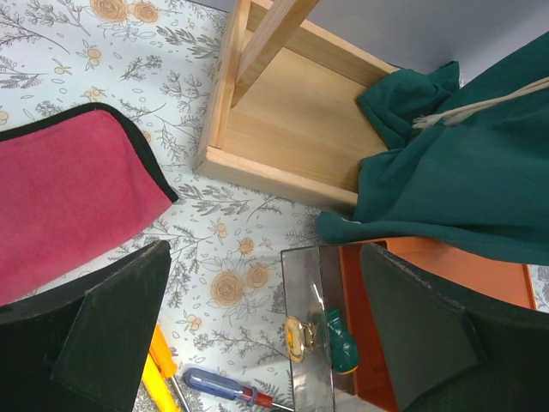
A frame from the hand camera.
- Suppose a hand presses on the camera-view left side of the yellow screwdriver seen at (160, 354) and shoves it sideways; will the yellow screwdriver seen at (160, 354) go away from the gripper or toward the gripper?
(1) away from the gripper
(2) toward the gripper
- 2
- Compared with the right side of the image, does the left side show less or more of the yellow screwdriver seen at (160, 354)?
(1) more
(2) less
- 1
